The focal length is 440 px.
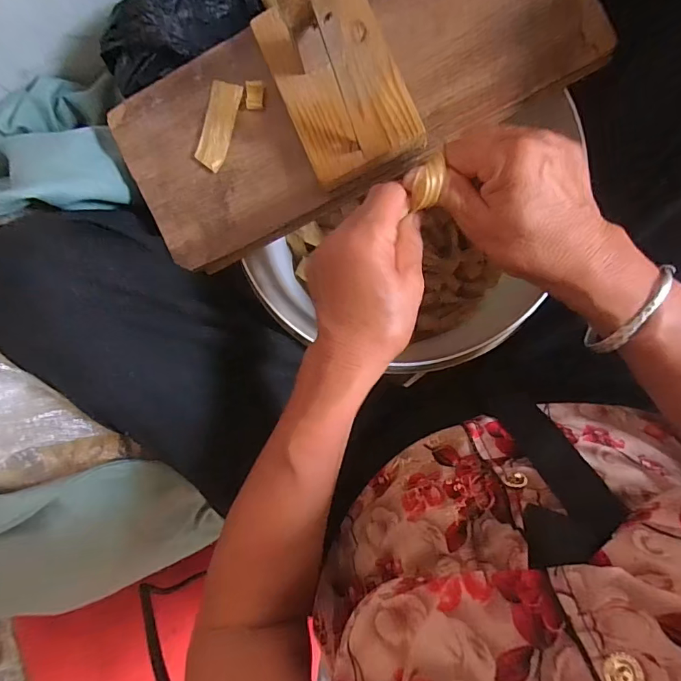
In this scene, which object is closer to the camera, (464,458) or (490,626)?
(490,626)

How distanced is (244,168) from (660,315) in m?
0.323

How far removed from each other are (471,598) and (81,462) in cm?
34.5

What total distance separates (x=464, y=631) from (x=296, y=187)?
0.333 meters

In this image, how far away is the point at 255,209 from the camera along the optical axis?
0.383 metres

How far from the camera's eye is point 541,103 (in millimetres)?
351

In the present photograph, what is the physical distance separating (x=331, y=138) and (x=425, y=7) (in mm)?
134

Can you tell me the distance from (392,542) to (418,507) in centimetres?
3.0

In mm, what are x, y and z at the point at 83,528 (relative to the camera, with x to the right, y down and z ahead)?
(-229, 168, 396)

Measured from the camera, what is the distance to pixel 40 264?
0.287 meters

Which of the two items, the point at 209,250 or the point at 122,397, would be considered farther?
the point at 209,250

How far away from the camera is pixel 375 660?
0.219 m

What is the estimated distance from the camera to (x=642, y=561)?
191 millimetres

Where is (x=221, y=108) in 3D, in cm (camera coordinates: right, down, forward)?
(-10.1, -19.7, 37.7)

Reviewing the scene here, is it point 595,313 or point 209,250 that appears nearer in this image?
point 595,313

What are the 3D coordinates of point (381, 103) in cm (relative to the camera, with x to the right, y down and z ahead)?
(3.1, -18.3, 34.4)

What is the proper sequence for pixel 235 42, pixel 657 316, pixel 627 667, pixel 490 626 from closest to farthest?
pixel 627 667 < pixel 490 626 < pixel 657 316 < pixel 235 42

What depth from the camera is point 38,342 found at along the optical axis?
307 millimetres

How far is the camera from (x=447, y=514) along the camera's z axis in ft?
0.870

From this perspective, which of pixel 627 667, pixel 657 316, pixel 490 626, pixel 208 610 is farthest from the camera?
pixel 208 610

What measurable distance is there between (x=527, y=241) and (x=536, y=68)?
0.184 meters

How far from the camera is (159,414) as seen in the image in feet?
1.106

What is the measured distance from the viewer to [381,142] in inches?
13.54
